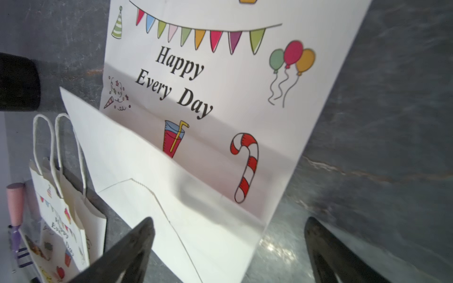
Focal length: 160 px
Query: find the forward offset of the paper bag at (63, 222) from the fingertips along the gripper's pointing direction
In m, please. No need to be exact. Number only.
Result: 0.10
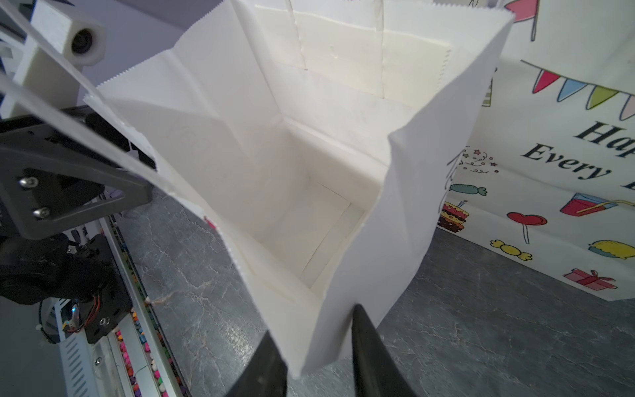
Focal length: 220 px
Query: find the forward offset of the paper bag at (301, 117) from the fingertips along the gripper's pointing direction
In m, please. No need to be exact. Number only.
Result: 0.18
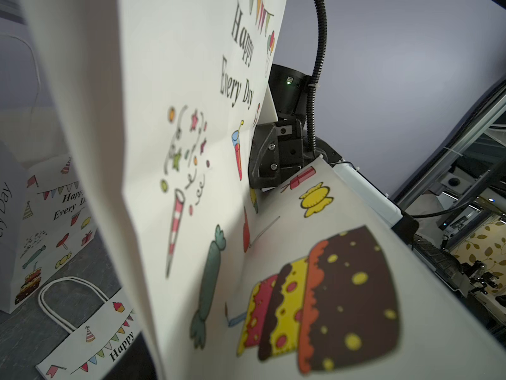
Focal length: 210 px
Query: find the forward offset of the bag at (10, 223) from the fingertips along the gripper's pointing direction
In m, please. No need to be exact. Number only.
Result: 0.18
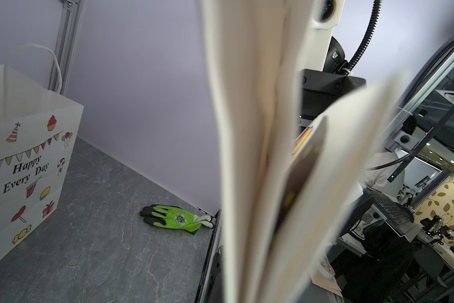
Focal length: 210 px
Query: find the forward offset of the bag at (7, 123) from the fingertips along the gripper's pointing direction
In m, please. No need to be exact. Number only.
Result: 0.22
